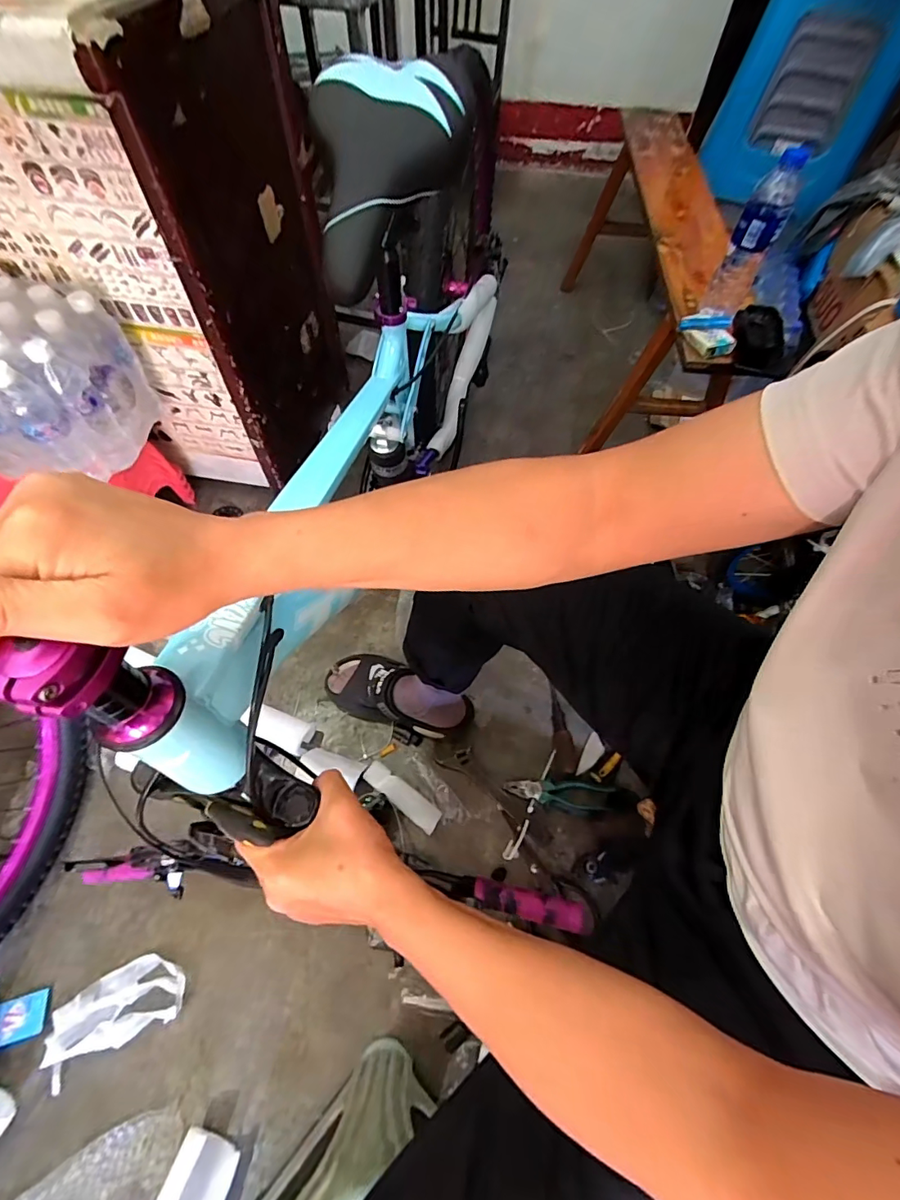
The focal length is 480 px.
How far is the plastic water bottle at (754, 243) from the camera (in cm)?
77.8
